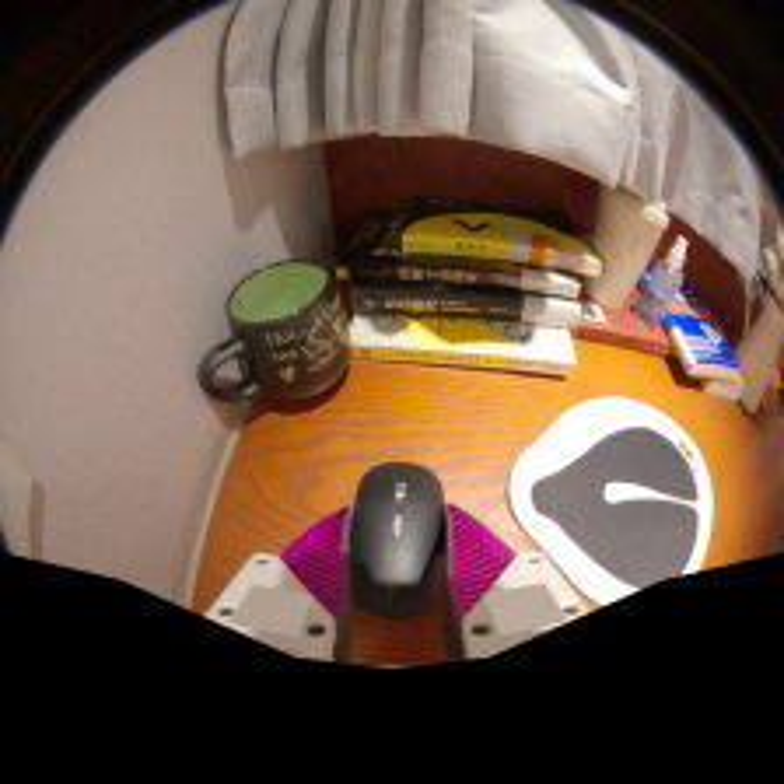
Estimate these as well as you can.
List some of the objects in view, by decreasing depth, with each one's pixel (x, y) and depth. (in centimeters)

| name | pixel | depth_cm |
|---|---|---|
| book | [372, 250] | 28.2 |
| book | [603, 323] | 28.2 |
| book | [369, 295] | 27.2 |
| book | [484, 344] | 26.1 |
| book | [547, 239] | 25.6 |
| dark green mug | [288, 337] | 18.8 |

